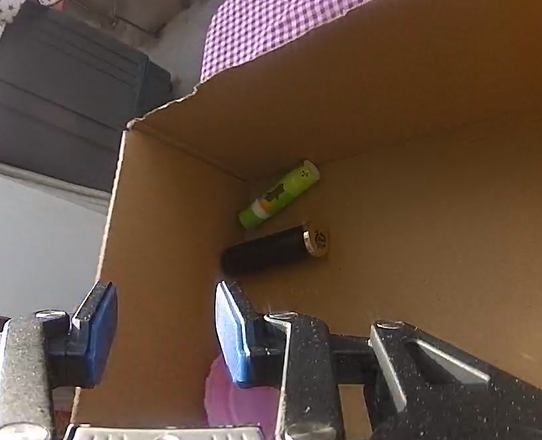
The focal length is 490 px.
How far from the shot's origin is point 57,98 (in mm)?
1067

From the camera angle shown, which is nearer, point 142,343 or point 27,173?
point 142,343

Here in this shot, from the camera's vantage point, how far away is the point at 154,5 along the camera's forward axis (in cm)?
154.5

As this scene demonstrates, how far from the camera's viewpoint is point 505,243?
0.749 feet

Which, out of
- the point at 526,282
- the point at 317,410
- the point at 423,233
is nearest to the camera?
the point at 317,410

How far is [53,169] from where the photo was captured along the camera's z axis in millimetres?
1057

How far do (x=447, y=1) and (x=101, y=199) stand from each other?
3.496 feet

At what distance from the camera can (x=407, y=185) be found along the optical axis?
0.28m

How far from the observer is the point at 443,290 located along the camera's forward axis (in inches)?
9.68

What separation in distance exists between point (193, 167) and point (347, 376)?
0.846 ft

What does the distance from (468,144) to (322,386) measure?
214 millimetres

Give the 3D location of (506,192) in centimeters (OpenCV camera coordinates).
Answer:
(12.1, -1.1, 23.4)

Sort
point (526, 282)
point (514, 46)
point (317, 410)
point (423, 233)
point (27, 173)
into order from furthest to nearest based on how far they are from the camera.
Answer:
point (27, 173), point (423, 233), point (526, 282), point (514, 46), point (317, 410)

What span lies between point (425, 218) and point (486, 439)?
0.21 m

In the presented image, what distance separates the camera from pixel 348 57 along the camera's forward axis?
217 mm

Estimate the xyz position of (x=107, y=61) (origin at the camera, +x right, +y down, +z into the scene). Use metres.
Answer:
(-0.415, -0.410, 1.189)

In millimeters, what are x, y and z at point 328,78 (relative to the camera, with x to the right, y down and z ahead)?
(30, -68, 235)

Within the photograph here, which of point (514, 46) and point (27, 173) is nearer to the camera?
point (514, 46)

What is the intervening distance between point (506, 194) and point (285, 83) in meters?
0.13

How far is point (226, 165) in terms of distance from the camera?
34.2 centimetres

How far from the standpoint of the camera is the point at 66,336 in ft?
0.31

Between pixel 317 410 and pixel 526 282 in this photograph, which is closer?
pixel 317 410

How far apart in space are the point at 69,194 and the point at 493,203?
3.279 feet
